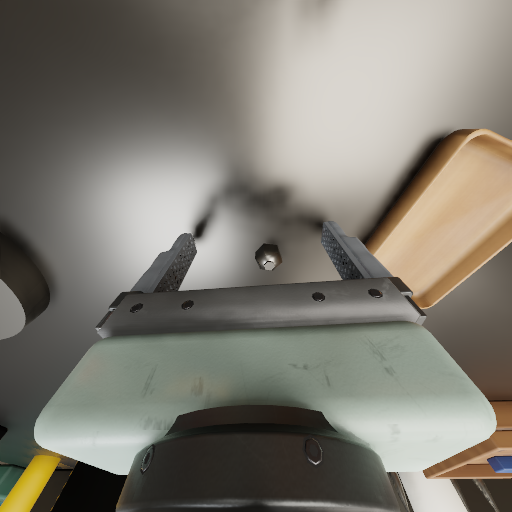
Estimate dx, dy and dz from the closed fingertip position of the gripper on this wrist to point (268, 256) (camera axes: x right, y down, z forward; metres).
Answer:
(0.010, 0.017, 0.003)

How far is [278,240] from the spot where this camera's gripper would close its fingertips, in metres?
0.024

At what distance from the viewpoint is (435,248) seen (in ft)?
0.577

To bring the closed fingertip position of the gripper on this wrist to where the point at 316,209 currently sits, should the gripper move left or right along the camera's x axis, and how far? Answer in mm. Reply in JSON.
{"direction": "right", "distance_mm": 50}

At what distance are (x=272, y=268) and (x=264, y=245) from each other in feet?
0.075

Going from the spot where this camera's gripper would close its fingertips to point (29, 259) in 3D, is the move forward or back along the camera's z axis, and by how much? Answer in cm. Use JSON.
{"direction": "forward", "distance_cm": 2.4}

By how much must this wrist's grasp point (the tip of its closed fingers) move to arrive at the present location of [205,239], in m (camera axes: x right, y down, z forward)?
(-0.048, 0.001, 0.012)

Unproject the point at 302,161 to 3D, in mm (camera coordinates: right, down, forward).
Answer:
(34, -70, 138)

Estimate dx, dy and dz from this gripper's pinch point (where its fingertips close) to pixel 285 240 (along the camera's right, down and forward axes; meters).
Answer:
(0.027, 0.002, 0.012)

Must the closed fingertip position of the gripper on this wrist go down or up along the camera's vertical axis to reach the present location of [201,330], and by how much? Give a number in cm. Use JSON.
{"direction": "down", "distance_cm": 4.2}

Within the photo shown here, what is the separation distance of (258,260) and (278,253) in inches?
0.76

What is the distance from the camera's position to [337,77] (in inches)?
4.44

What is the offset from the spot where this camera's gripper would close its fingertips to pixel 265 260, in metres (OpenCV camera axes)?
(0.008, 0.020, 0.004)

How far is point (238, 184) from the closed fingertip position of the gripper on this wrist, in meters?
0.046

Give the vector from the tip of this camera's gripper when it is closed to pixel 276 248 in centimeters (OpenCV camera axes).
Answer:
(1.8, 0.9, 0.9)

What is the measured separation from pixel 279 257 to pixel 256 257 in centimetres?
2.1

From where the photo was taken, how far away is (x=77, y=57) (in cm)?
10.8

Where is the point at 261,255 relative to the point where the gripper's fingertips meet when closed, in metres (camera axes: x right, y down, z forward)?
(0.004, 0.016, 0.006)

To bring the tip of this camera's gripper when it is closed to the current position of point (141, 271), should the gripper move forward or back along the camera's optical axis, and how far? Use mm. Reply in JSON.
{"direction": "forward", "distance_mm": 33}

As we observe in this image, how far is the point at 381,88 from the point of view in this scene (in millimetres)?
116
